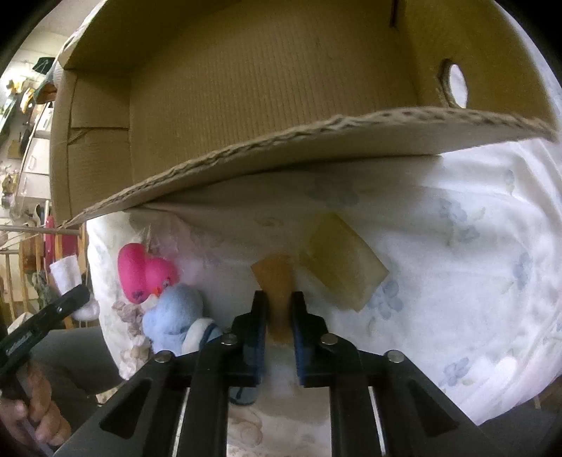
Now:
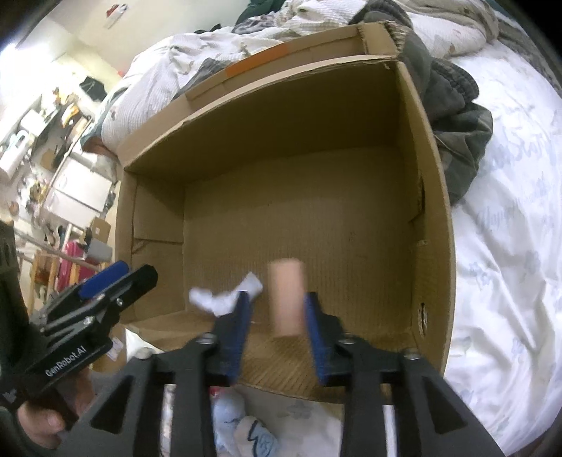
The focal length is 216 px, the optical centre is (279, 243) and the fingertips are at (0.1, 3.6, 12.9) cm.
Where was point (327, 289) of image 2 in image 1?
[296, 102]
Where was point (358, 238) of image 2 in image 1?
[326, 40]
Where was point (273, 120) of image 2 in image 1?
out of view
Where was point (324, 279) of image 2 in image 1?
[291, 92]
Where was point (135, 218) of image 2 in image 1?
[73, 110]
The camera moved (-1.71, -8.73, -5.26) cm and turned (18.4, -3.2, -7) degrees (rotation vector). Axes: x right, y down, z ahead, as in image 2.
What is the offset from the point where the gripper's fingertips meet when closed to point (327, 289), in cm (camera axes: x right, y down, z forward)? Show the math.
In image 1: (296, 102)
Lens distortion: too large to triangulate
Depth ≈ 18.8 cm
Right of the camera ≈ 4.3 cm
Down from the camera ≈ 4.1 cm
Offset = (right, down, depth) - fingertips = (4.3, 4.1, 18.8) - (0.1, 3.6, 12.9) = (4.2, 0.5, 5.9) cm
Between the fingers? no
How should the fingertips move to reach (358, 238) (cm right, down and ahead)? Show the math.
In image 1: (326, 40)
Lens distortion: too large to triangulate
Depth ≈ 18.0 cm
Right of the camera ≈ 6.9 cm
Down from the camera ≈ -0.5 cm
Offset = (right, down, depth) - fingertips = (6.9, -0.5, 18.0) - (0.1, 3.6, 12.9) = (6.8, -4.1, 5.1) cm
Between the fingers? no
